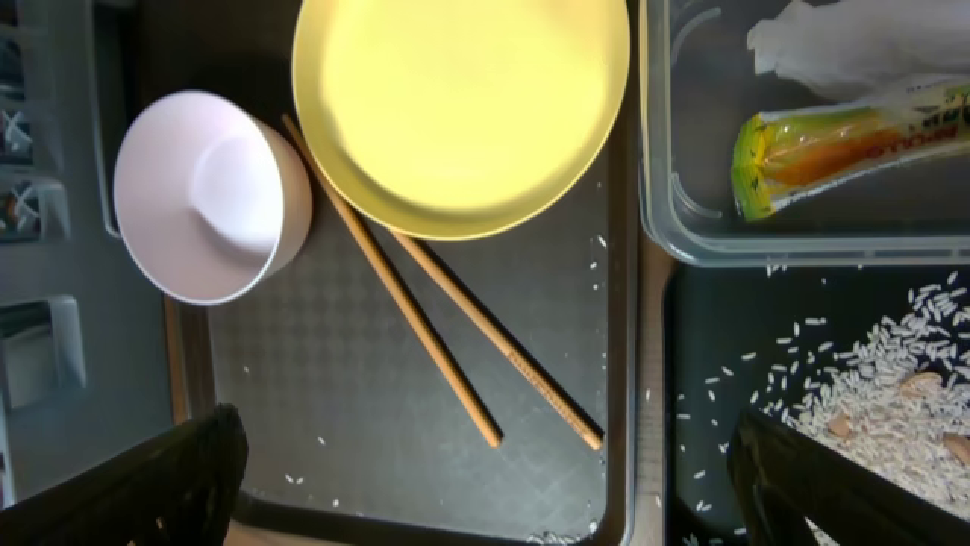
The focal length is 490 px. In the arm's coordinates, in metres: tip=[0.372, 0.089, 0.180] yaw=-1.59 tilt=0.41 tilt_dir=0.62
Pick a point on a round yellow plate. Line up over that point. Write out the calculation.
Round yellow plate: pixel (459, 91)
Spot straight below the gripper: (567, 301)
Offset right in the picture ≈ -0.061 m
Offset up in the picture ≈ 0.116 m
Picture right, in the arm's axes = (cos(yaw), sin(yaw)) = (cos(-1.59), sin(-1.59)) = (-0.019, -1.000)
Picture up, in the arm's axes = (-sin(yaw), cos(yaw)) = (1.000, -0.019)
Move = offset right × picture right + offset up × picture up = -0.061 × (-0.019, -1.000) + 0.116 × (1.000, -0.019) = (0.117, 0.059) m
New position = tip + move = (0.372, 0.089) + (0.117, 0.059) = (0.489, 0.148) m
Length of the move = √(0.117² + 0.059²) = 0.131 m
Already lined up (within 0.02 m)? 0.131 ≥ 0.02, so no
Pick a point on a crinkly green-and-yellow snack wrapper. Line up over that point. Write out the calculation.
Crinkly green-and-yellow snack wrapper: pixel (807, 149)
Spot straight below the gripper: (567, 301)
Offset right in the picture ≈ 0.107 m
Offset up in the picture ≈ 0.077 m
Picture right, in the arm's axes = (cos(yaw), sin(yaw)) = (cos(-1.59), sin(-1.59)) = (-0.019, -1.000)
Picture up, in the arm's axes = (-sin(yaw), cos(yaw)) = (1.000, -0.019)
Move = offset right × picture right + offset up × picture up = 0.107 × (-0.019, -1.000) + 0.077 × (1.000, -0.019) = (0.075, -0.108) m
New position = tip + move = (0.372, 0.089) + (0.075, -0.108) = (0.447, -0.019) m
Length of the move = √(0.075² + (-0.108)²) = 0.131 m
Already lined up (within 0.02 m)? 0.131 ≥ 0.02, so no
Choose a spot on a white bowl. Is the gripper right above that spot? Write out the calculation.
White bowl: pixel (214, 202)
Spot straight below the gripper: (567, 301)
Offset right in the picture ≈ -0.234 m
Offset up in the picture ≈ 0.056 m
Picture right, in the arm's axes = (cos(yaw), sin(yaw)) = (cos(-1.59), sin(-1.59)) = (-0.019, -1.000)
Picture up, in the arm's axes = (-sin(yaw), cos(yaw)) = (1.000, -0.019)
Move = offset right × picture right + offset up × picture up = -0.234 × (-0.019, -1.000) + 0.056 × (1.000, -0.019) = (0.060, 0.233) m
New position = tip + move = (0.372, 0.089) + (0.060, 0.233) = (0.432, 0.322) m
Length of the move = √(0.060² + 0.233²) = 0.241 m
Lined up (within 0.02 m)? 0.241 ≥ 0.02, so no
